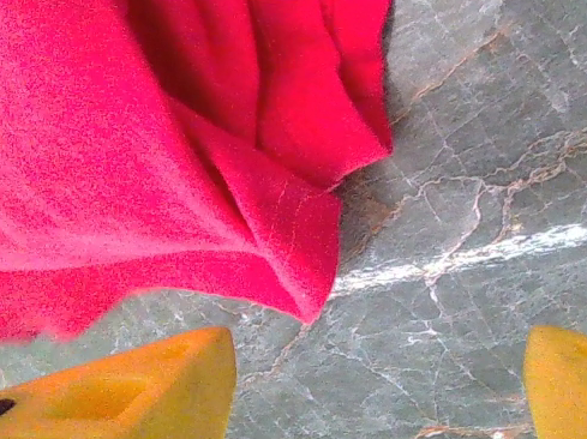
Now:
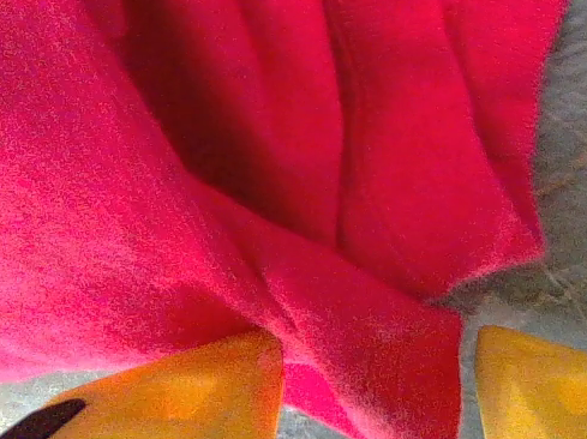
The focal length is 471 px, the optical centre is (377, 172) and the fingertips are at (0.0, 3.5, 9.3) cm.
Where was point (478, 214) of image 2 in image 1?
[347, 131]
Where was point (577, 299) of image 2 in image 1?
[426, 195]
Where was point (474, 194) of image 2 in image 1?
[343, 119]
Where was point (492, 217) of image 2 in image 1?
[356, 133]
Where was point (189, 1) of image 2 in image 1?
out of view
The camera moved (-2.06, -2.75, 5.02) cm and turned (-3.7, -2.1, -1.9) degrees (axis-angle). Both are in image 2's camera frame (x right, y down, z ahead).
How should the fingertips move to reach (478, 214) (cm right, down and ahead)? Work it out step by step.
Same point in image 1: (347, 131)
Lens distortion: small
With the camera's turn undone = (347, 131) rotated by (3.7, 2.1, 1.9) degrees = (366, 100)
Parallax in y = 100 - 214 = -114 px
Pixels from centre = 100 - 172 = -72 px
Depth = (focal length · move down - pixels from centre · move ahead) / parallax = (471 · (-2.75) - (-72) · 5.02) / (-114) = (-1295.25 - (-361.44)) / (-114) = -933.81 / (-114) = 8.2 cm
Right of the camera = (x - centre x) · depth / focal length = (478 - 377) · 8.2 / 471 = 1.8 cm
Down from the camera = (y - centre y) · depth / focal length = (214 - 172) · 8.2 / 471 = 0.7 cm
Offset = (right, down, depth) - fingertips = (1.8, 0.7, 8.2) - (0.0, 3.5, 9.3) = (1.8, -2.8, -1.1) cm
Between the fingers? no
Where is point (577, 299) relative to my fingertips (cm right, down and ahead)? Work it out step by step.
Same point in image 1: (426, 195)
Lens distortion: small
With the camera's turn undone = (426, 195) rotated by (3.7, 2.1, 1.9) degrees = (443, 167)
Parallax in x = 443 - 577 = -134 px
Pixels from centre = 443 - 377 = 66 px
Depth = (focal length · move right - pixels from centre · move ahead) / parallax = (471 · (-2.06) - 66 · 5.02) / (-134) = (-970.26 - 331.32) / (-134) = -1301.58 / (-134) = 9.7 cm
Right of the camera = (x - centre x) · depth / focal length = (577 - 377) · 9.7 / 471 = 4.1 cm
Down from the camera = (y - centre y) · depth / focal length = (299 - 172) · 9.7 / 471 = 2.6 cm
Offset = (right, down, depth) - fingertips = (4.1, 2.6, 9.7) - (0.0, 3.5, 9.3) = (4.1, -0.9, 0.4) cm
Between the fingers? maybe
